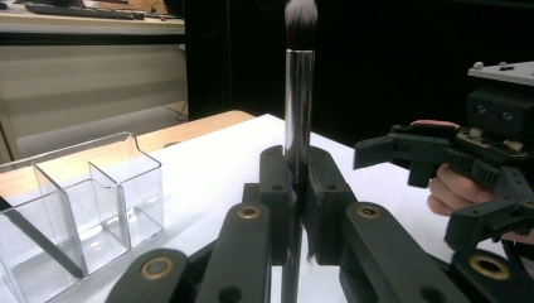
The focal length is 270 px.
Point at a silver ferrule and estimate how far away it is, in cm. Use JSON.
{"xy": [299, 58], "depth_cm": 8.0}
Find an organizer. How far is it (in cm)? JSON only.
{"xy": [81, 192], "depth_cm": 20.8}
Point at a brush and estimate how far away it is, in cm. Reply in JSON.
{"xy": [295, 158], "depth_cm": 9.0}
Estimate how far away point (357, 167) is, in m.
0.24
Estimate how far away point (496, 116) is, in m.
0.21
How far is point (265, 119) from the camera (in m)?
0.64
